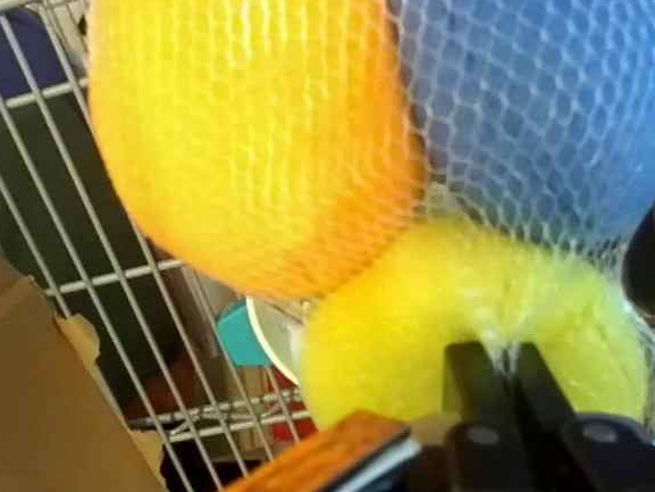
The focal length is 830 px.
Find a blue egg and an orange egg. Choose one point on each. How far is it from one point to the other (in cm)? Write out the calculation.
Blue egg: pixel (549, 72), depth ≈ 14.9 cm
Orange egg: pixel (251, 117), depth ≈ 15.4 cm
Gap in the image plane ≈ 5.4 cm
Depth gap = 15.4 − 14.9 = 0.5 cm
Distance = √(gap in the image plane² + depth gap²) = √(5.4² + 0.5²) = 5.4 cm
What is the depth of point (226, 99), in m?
0.154
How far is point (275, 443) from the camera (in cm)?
50.9
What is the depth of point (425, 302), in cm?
16.4
